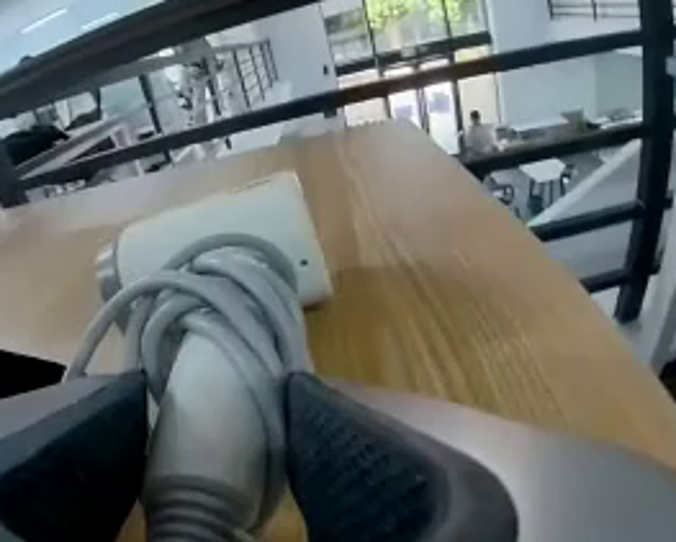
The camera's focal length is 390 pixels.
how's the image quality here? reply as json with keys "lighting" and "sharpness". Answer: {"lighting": "bright daylight indoors", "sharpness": "a bit soft and blurry"}
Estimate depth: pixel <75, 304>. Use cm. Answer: 25.7
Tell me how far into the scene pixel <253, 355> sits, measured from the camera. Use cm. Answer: 10.8
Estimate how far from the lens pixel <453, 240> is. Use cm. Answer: 25.9
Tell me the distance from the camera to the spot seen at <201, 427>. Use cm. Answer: 9.6
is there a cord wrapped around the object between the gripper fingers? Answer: yes, a grey cord is wound around it several times.
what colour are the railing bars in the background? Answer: black or very dark
